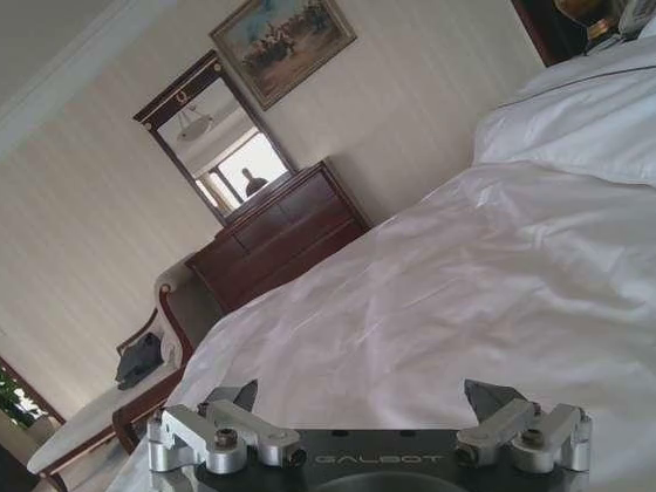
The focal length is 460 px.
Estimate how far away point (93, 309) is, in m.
3.694
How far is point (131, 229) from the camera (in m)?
3.480
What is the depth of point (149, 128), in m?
3.180
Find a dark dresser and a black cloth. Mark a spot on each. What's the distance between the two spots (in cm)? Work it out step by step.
Dark dresser: at (302, 219), depth ≈ 294.7 cm
Black cloth: at (141, 357), depth ≈ 320.4 cm
Difference across the image ≈ 148.4 cm
Depth difference = 320.4 - 294.7 = 25.7 cm
Total distance = sqrt(difference across the image^2 + depth difference^2) = sqrt(148.4^2 + 25.7^2) = 150.6 cm
